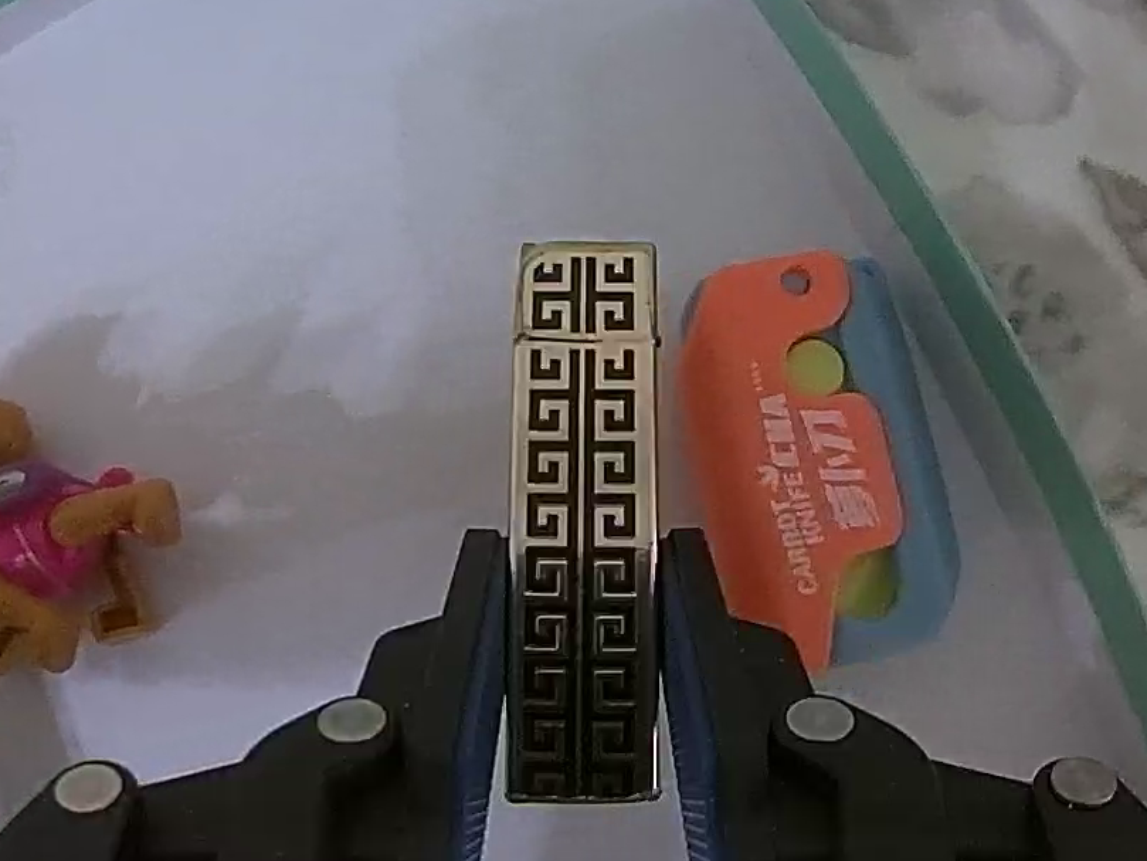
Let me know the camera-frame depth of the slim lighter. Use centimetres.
11.9
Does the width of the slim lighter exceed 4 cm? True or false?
False.
